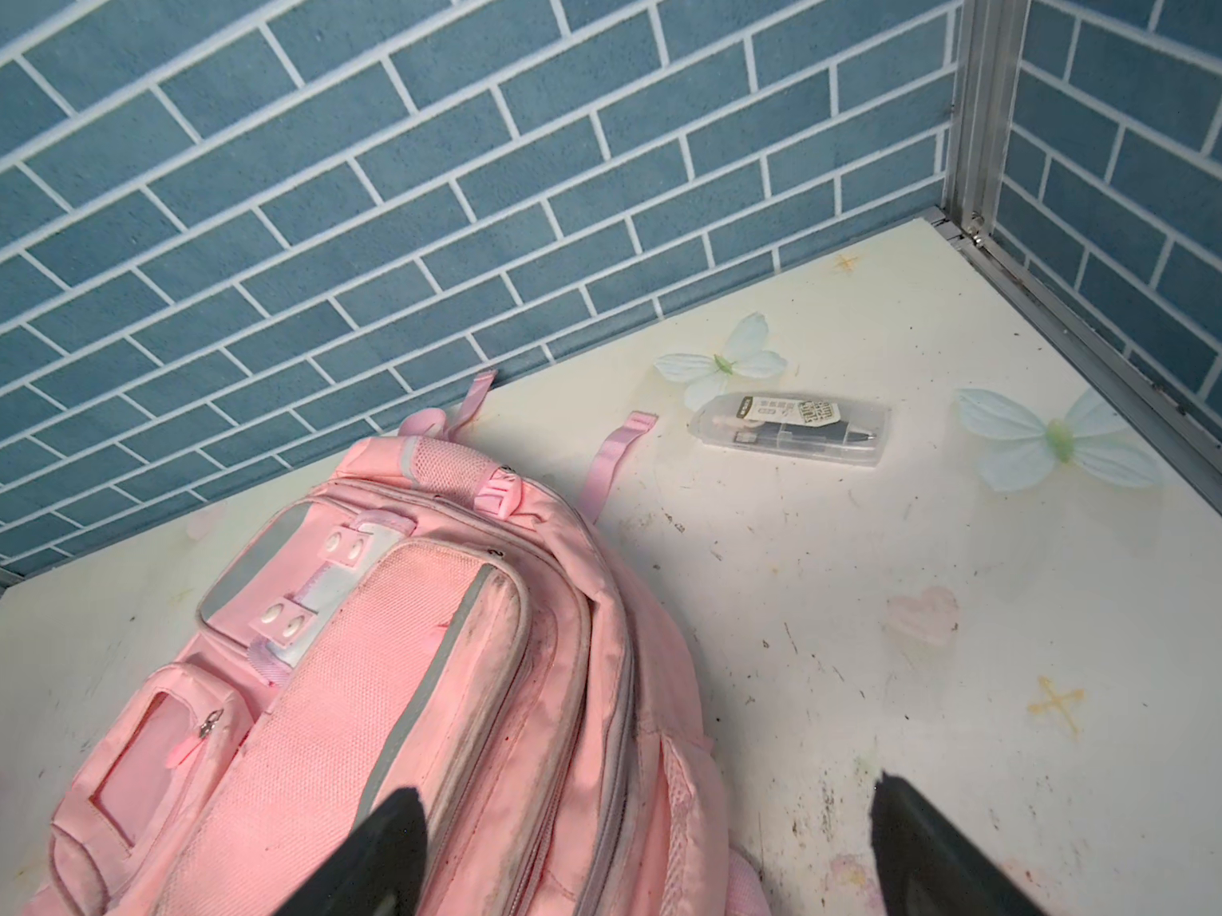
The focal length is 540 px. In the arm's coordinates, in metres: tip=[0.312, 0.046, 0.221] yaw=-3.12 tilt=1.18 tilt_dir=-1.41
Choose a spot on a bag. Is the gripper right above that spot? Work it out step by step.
Bag: pixel (428, 643)
Going straight down, the gripper lands at: (789, 911)
Offset right in the image: about -0.164 m
Offset up in the image: about 0.112 m
Image right, in the arm's axes = (cos(yaw), sin(yaw)) = (cos(-3.12), sin(-3.12)) = (-1.000, -0.022)
Image up, in the arm's axes = (-sin(yaw), cos(yaw)) = (0.022, -1.000)
Move = offset right * image right + offset up * image up = -0.164 * (-1.000, -0.022) + 0.112 * (0.022, -1.000) = (0.166, -0.108) m
Target = tip + move = (0.312, 0.046) + (0.166, -0.108) = (0.478, -0.062) m
Length of the move = sqrt(0.166^2 + (-0.108)^2) = 0.198 m
Lined up (within 0.02 m)? 0.198 >= 0.02, so no
